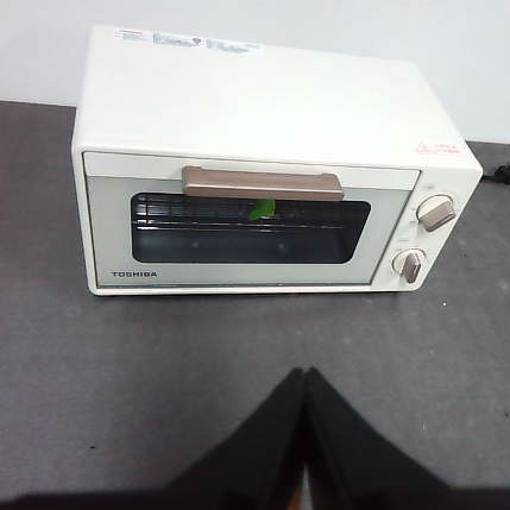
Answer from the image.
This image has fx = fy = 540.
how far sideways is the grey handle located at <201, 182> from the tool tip 8.2 cm to the left
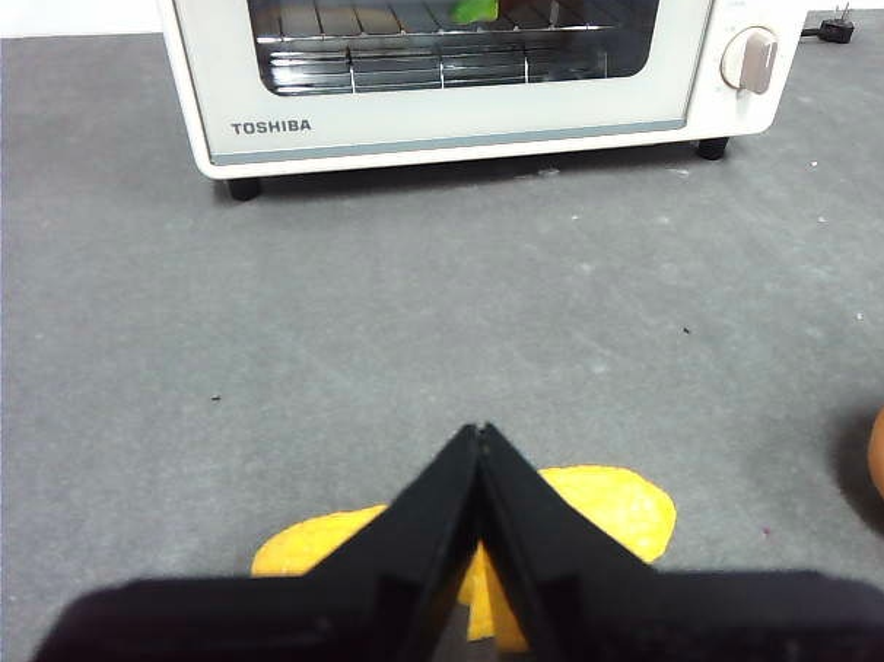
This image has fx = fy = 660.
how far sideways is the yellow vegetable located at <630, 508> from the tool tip 4.6 cm to the right
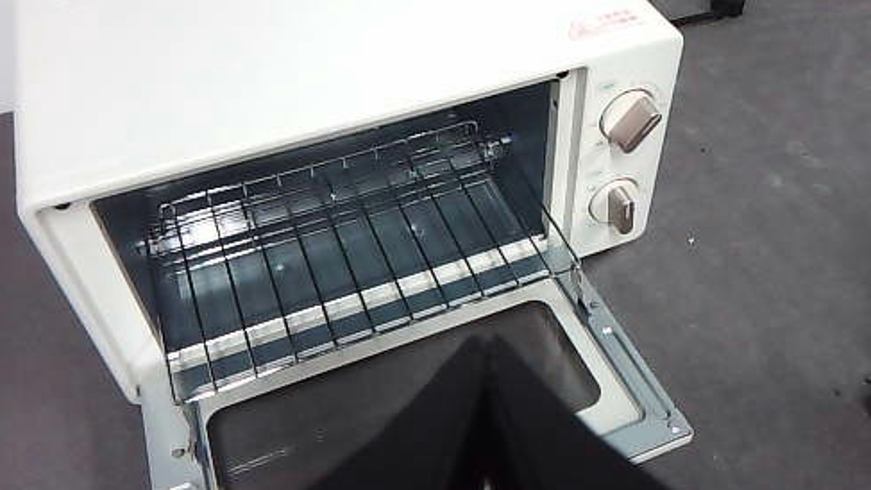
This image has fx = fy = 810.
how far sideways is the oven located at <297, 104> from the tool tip 9.8 cm to the left
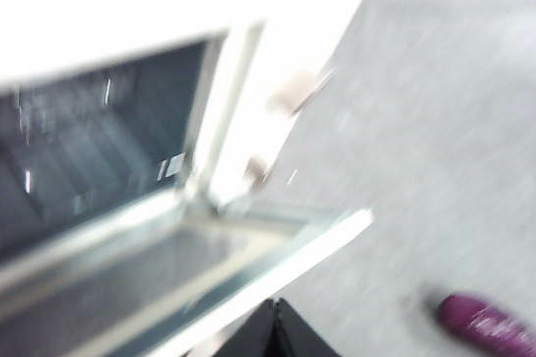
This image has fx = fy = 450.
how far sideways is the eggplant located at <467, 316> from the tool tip 15.7 cm to the right
